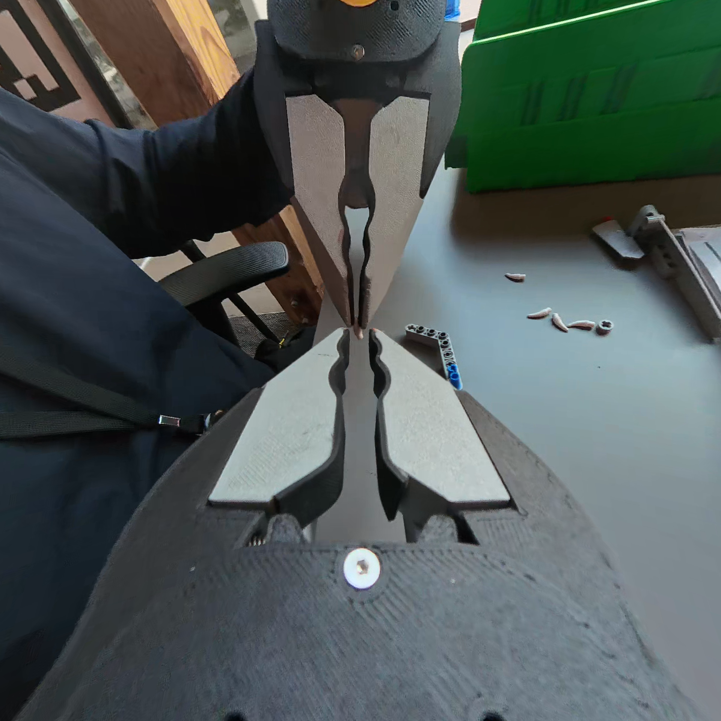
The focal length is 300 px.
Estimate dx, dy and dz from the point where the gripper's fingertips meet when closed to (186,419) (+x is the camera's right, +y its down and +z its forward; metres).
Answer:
(-0.141, 0.062, 0.093)

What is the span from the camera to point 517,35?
0.173 metres

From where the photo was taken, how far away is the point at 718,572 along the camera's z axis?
0.386 feet

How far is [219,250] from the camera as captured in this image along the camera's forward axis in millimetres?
1636

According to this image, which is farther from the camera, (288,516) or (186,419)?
(186,419)

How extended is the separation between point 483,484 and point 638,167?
11.28 inches

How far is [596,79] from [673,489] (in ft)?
0.760

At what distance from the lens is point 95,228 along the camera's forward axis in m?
0.266

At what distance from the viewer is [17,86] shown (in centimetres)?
42.5

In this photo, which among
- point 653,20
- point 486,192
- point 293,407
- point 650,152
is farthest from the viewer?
point 486,192

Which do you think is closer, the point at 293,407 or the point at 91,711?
the point at 91,711

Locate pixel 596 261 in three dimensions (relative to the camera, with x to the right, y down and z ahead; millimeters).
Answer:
(158, -66, 203)

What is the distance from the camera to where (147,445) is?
22.3 centimetres

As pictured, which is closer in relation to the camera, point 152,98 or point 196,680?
point 196,680

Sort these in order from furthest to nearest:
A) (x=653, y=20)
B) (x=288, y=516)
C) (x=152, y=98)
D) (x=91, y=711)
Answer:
1. (x=152, y=98)
2. (x=653, y=20)
3. (x=288, y=516)
4. (x=91, y=711)

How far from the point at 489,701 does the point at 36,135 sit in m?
0.412

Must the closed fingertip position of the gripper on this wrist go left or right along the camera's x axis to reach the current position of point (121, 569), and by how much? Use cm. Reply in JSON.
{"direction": "left", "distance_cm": 4.1}

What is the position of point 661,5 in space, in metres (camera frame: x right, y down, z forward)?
(0.151, -0.179, 0.152)

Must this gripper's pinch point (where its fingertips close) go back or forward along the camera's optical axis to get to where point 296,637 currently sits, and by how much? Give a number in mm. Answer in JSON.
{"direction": "back", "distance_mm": 110}

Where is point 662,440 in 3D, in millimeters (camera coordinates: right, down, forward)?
(144, 38, 144)

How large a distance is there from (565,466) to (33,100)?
2.509ft

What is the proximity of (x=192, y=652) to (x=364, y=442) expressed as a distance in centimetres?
14.2

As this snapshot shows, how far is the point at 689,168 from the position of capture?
0.700 ft

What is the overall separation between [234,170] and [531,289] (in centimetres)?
27.4

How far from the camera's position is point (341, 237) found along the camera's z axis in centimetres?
13.7

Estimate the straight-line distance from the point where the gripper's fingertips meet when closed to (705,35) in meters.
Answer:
0.238

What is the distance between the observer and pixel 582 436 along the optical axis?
15.3cm
